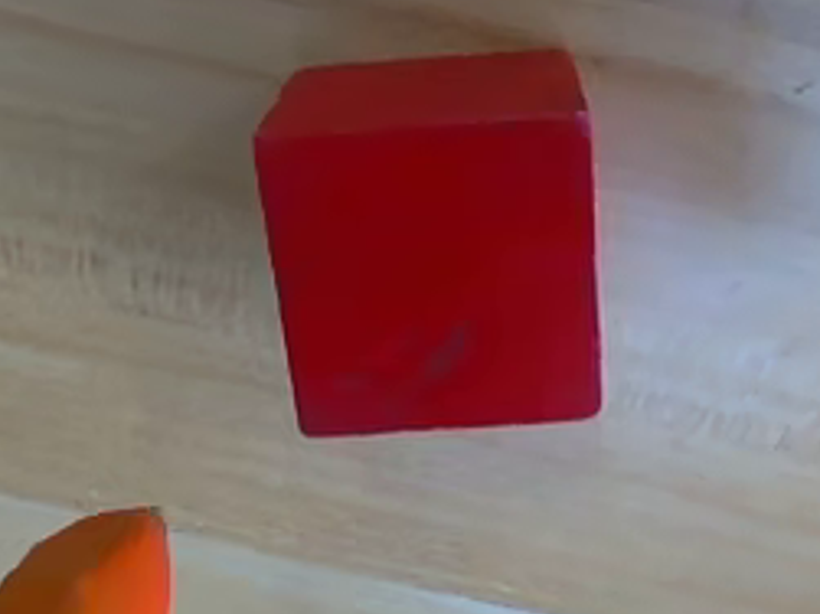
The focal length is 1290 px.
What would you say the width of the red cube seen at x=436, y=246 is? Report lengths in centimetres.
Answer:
3.9
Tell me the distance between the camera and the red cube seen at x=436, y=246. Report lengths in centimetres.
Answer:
15.5
